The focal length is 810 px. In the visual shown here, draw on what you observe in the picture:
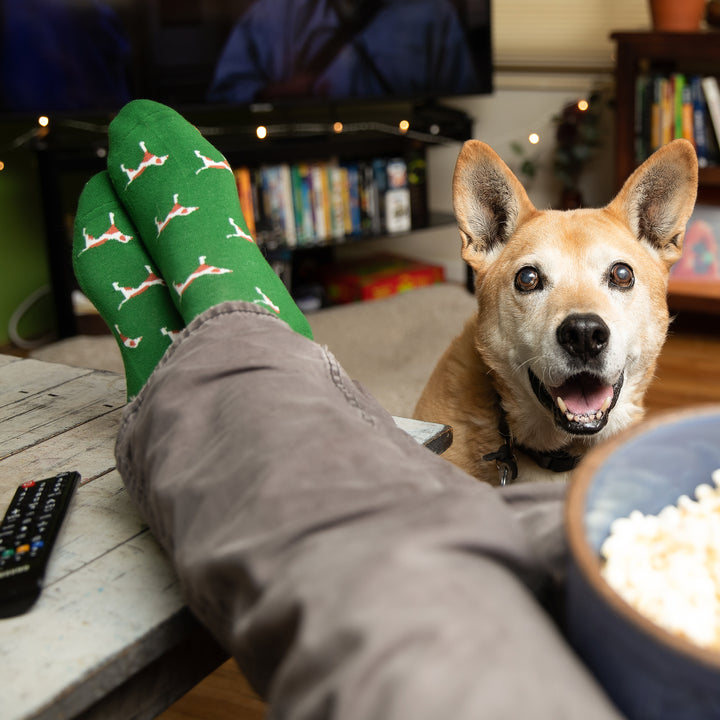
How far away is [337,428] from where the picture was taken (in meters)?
0.62

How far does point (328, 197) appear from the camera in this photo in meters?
3.20

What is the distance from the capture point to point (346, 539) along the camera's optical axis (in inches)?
20.0

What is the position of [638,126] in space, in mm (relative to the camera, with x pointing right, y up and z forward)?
(1015, 851, 2963)

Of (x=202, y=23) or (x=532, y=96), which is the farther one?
(x=532, y=96)

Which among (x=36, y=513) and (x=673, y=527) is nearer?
(x=673, y=527)

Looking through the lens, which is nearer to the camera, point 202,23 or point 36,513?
point 36,513

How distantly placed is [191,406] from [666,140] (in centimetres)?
268

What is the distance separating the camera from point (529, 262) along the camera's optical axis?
4.01ft

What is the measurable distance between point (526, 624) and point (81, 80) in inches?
101

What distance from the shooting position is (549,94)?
347 cm

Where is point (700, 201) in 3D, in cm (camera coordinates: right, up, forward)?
(125, 58, 299)

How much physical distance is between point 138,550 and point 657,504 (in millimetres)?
438

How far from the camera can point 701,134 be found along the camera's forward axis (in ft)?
9.48

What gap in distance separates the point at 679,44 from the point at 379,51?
107 centimetres

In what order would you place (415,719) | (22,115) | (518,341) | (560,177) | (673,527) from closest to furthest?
(415,719) < (673,527) < (518,341) < (22,115) < (560,177)

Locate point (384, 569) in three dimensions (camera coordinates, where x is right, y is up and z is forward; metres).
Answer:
(0.01, -0.12, 0.47)

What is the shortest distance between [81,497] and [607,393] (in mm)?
736

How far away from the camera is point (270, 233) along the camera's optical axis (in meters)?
3.04

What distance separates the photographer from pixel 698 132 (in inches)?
114

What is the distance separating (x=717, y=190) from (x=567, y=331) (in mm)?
2205

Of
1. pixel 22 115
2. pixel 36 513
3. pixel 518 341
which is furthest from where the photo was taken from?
pixel 22 115

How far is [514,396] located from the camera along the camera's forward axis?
1234 mm
